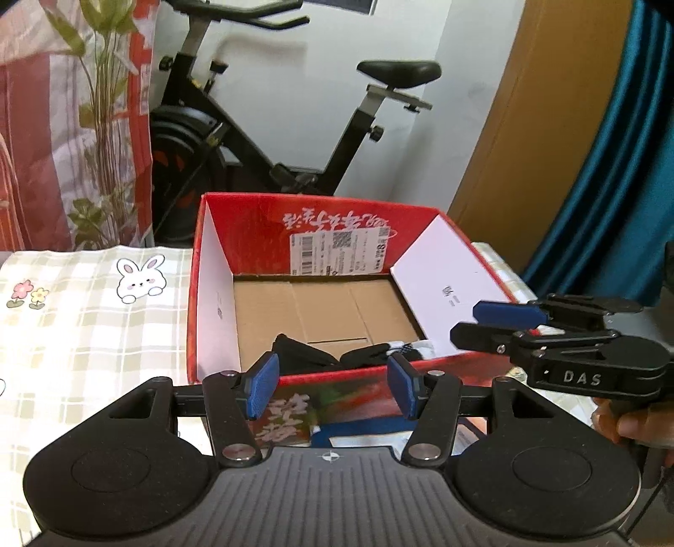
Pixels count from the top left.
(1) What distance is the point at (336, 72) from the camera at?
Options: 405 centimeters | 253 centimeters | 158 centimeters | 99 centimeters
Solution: 99 centimeters
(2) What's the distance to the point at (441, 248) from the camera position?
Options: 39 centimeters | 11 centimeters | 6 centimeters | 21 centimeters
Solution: 39 centimeters
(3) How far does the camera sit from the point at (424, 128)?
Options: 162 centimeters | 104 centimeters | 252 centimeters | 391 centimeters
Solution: 104 centimeters
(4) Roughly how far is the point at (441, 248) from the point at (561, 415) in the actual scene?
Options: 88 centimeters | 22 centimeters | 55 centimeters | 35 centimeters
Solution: 35 centimeters
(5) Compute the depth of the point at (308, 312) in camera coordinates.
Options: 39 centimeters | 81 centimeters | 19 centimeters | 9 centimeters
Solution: 39 centimeters
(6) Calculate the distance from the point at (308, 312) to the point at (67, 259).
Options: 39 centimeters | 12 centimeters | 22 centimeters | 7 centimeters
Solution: 39 centimeters
